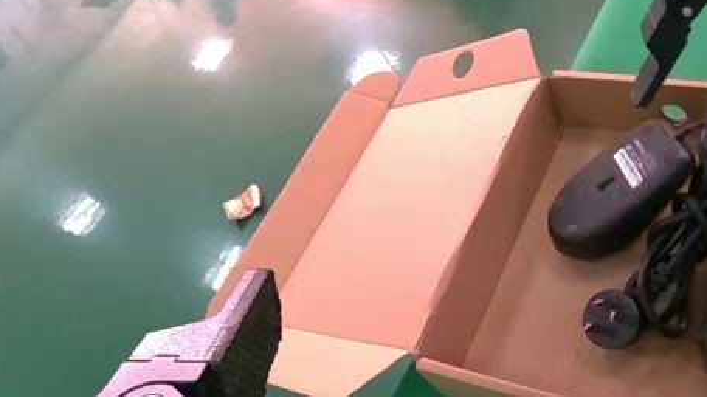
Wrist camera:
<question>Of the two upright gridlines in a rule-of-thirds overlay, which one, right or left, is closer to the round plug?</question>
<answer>right</answer>
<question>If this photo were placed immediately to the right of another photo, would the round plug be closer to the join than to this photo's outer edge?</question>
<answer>no</answer>
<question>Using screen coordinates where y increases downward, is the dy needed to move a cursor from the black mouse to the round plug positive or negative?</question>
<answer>positive</answer>
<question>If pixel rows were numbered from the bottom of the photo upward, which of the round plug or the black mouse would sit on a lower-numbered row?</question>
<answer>the round plug</answer>
